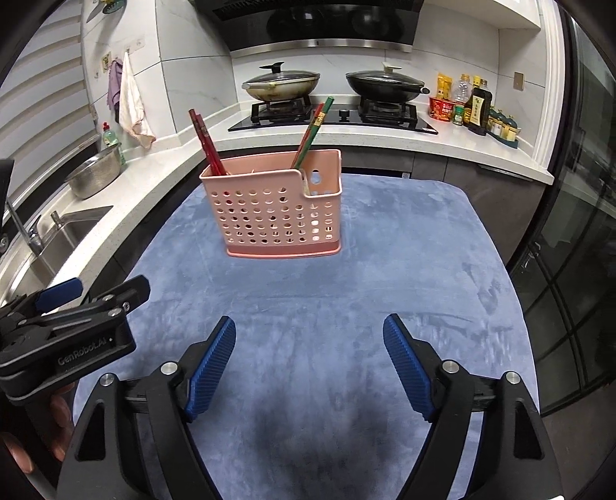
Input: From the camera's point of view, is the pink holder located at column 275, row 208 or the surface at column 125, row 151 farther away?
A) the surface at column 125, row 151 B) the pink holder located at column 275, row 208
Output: A)
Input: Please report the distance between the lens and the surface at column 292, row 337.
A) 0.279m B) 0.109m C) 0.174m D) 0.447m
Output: A)
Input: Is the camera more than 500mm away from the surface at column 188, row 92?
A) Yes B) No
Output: A)
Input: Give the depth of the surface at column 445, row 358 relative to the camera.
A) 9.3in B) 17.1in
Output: A)
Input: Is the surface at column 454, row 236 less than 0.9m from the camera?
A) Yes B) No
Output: A)
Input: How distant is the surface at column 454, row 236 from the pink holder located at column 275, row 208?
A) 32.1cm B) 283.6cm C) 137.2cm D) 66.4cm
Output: A)
